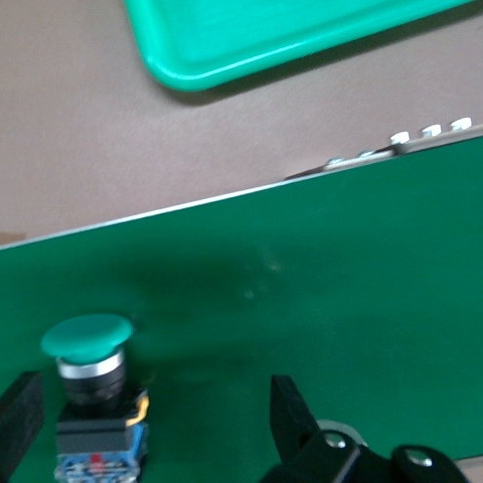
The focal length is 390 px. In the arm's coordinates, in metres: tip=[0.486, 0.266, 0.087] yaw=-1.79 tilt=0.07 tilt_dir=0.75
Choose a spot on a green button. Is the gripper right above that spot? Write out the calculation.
Green button: at (90, 376)
Spot straight below the gripper: (165, 364)
Gap right in the picture ≈ -0.032 m
Gap up in the picture ≈ 0.000 m
Picture right, in the arm's axes = (cos(yaw), sin(yaw)) = (cos(-1.79), sin(-1.79)) = (-0.217, -0.976)
Picture up, in the arm's axes = (-sin(yaw), cos(yaw)) = (0.976, -0.217)
Move = gap right · picture right + gap up · picture up = -0.032 · (-0.217, -0.976) + 0.000 · (0.976, -0.217) = (0.007, 0.031) m
Goal = tip + move = (0.486, 0.266) + (0.007, 0.031) = (0.493, 0.297) m
Length of the move = √(0.007² + 0.031²) = 0.032 m
Lined up (within 0.02 m)? 0.032 ≥ 0.02, so no
